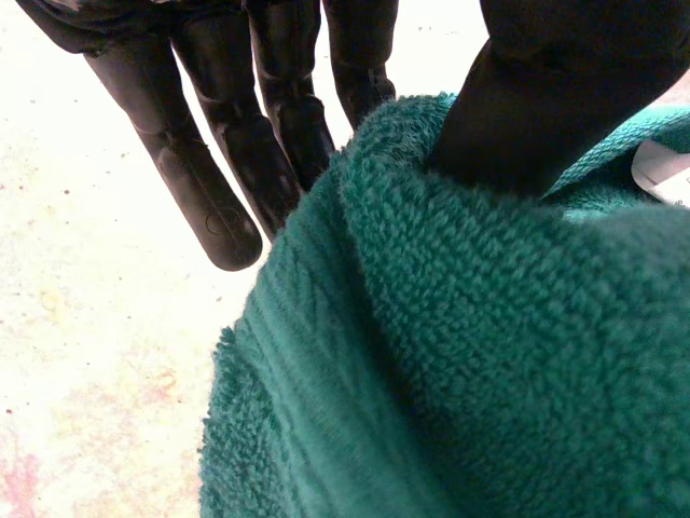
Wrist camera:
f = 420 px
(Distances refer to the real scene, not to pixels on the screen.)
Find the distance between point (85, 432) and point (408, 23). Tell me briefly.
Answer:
Approximately 93.9 cm.
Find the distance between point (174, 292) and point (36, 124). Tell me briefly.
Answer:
Approximately 35.1 cm.
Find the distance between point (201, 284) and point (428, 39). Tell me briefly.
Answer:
Approximately 67.9 cm.
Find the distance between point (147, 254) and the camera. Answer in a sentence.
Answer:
It's 66.1 cm away.
